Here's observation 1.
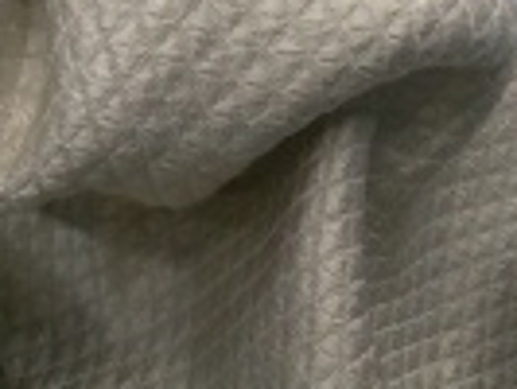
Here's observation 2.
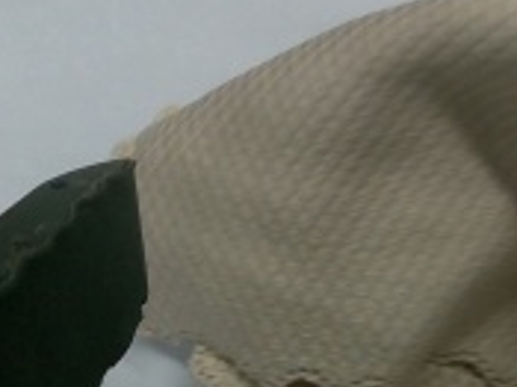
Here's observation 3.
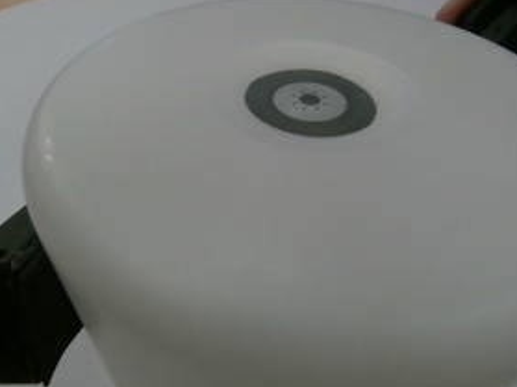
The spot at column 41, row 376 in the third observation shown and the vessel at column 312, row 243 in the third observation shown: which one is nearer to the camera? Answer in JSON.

{"estimate": "vessel at column 312, row 243 in the third observation shown"}

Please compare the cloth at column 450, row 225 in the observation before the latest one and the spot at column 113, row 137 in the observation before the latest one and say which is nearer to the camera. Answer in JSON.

{"estimate": "cloth at column 450, row 225 in the observation before the latest one"}

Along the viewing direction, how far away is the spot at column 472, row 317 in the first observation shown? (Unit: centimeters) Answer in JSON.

{"estimate_cm": 9.9}

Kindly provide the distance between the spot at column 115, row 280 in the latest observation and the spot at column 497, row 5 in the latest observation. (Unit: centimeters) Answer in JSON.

{"estimate_cm": 16.0}

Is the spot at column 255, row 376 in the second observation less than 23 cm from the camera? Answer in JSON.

{"estimate": true}

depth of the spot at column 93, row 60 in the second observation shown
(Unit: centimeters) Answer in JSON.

{"estimate_cm": 19.2}

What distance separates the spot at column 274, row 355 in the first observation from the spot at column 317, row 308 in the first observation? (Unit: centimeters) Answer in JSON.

{"estimate_cm": 0.7}

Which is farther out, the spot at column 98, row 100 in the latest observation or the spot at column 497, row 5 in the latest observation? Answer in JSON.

{"estimate": "spot at column 497, row 5 in the latest observation"}

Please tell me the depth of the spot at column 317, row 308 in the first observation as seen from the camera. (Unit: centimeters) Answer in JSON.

{"estimate_cm": 8.8}

